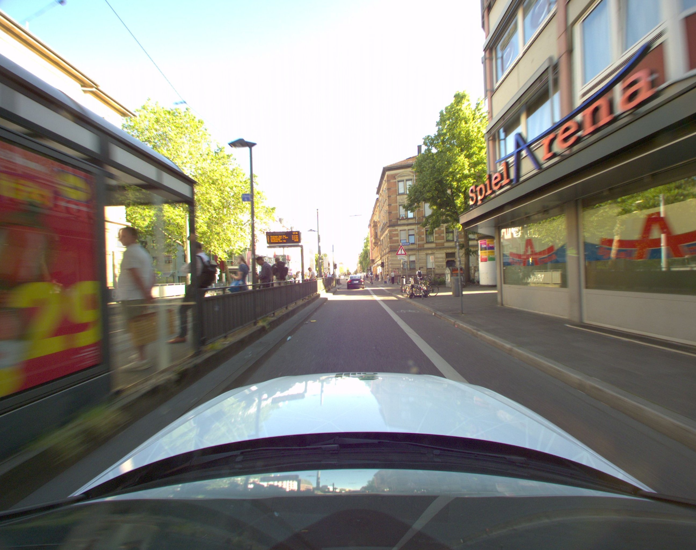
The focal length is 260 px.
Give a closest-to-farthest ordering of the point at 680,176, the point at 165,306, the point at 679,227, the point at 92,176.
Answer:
the point at 92,176
the point at 165,306
the point at 679,227
the point at 680,176

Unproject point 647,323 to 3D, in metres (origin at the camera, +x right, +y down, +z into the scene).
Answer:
(5.52, 0.92, 4.88)

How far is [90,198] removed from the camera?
2.30m

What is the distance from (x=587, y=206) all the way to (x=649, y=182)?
5.89 ft

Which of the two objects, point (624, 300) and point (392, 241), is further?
point (392, 241)

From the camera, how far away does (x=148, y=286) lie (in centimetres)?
326

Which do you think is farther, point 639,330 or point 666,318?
point 639,330

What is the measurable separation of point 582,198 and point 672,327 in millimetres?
3237

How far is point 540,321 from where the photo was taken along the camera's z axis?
6.60m

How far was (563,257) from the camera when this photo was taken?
22.3 ft

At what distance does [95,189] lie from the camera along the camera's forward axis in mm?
2360

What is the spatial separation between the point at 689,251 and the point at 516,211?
3613 mm

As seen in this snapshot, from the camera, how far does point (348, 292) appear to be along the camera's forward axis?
2269cm

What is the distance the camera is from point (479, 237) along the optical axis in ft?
69.7

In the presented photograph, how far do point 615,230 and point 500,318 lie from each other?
3.19 meters

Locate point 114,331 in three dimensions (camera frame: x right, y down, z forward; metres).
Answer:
(-2.26, 0.54, 2.46)

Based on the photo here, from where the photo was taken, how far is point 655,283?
477cm

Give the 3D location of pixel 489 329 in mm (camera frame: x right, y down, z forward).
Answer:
(3293, 1336, 6267)

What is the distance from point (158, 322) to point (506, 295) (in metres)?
10.0

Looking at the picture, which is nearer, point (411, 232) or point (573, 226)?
point (573, 226)

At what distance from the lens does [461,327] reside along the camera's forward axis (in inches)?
280

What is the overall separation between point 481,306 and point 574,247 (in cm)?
407

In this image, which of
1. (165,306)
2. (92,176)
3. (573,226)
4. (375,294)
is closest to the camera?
(92,176)
